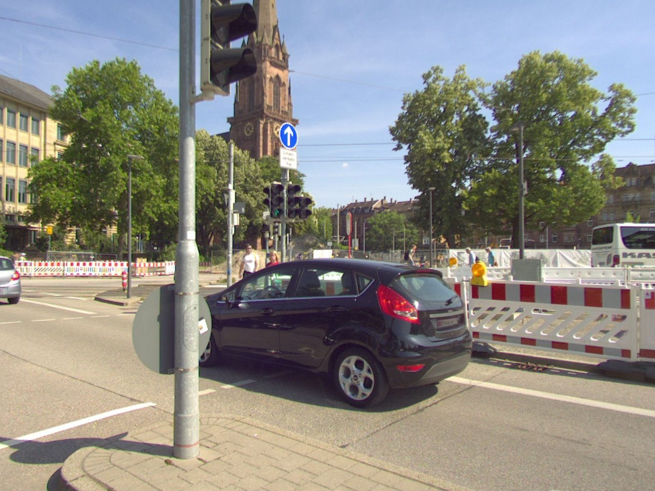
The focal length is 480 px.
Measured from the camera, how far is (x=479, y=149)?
46016mm

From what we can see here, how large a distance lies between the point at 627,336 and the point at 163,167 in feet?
162

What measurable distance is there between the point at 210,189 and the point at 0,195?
26.1 meters

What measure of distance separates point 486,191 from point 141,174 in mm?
31762

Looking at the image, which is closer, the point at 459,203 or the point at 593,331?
the point at 593,331

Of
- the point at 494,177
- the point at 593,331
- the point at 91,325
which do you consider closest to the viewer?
the point at 91,325

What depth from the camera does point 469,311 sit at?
4330 mm

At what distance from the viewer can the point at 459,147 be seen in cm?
4946

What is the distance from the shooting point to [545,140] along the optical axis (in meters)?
45.2

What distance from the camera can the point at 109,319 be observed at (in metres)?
10.8

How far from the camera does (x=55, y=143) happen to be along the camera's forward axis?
59175mm

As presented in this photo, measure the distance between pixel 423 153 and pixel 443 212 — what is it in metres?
6.16

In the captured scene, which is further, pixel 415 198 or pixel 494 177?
pixel 415 198

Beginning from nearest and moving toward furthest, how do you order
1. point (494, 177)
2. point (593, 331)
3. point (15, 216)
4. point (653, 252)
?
point (593, 331), point (653, 252), point (494, 177), point (15, 216)

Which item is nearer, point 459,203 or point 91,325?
point 91,325

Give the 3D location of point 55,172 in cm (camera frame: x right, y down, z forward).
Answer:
(-2479, -651, 4096)

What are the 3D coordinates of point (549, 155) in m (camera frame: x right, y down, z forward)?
(20.56, -8.17, 46.87)

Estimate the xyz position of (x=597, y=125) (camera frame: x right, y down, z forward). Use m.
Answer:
(23.58, -10.23, 44.66)

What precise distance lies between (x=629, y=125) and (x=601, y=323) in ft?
140

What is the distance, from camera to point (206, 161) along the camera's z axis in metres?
57.4

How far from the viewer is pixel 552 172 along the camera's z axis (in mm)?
43139

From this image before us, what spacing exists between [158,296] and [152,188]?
27560 millimetres

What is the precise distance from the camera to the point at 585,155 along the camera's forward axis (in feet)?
150
